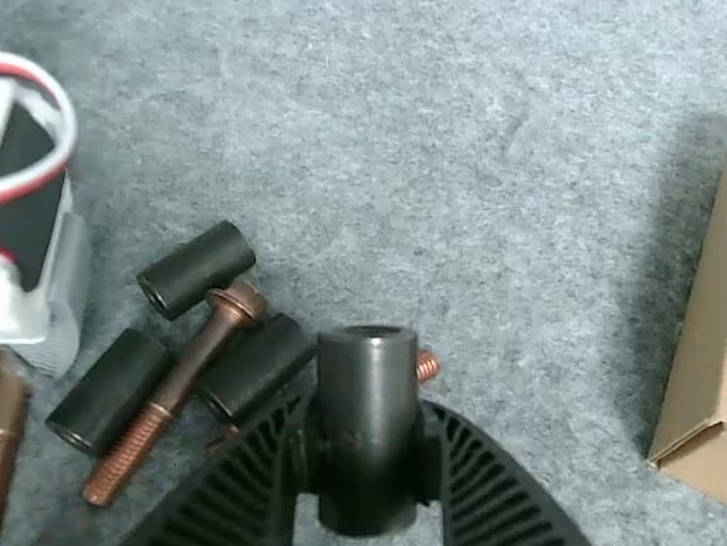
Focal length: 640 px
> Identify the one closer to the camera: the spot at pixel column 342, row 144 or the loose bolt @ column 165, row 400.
The loose bolt @ column 165, row 400 sits closer.
